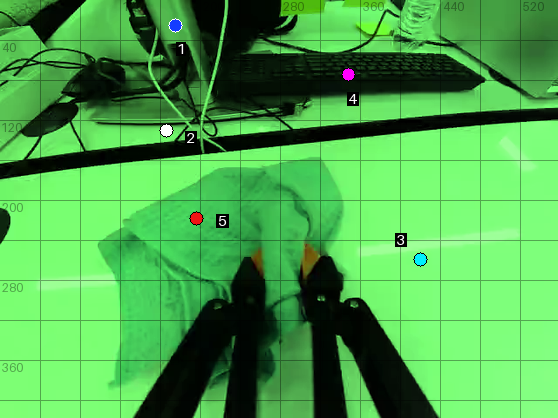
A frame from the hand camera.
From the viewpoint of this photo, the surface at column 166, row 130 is 0.302 metres away.
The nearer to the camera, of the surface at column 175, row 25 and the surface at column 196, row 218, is the surface at column 196, row 218.
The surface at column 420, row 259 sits 0.201 metres from the camera.
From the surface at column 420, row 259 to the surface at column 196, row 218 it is 0.220 metres.
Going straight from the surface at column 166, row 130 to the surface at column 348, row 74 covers 0.295 metres.
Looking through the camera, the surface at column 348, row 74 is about 0.329 metres away.
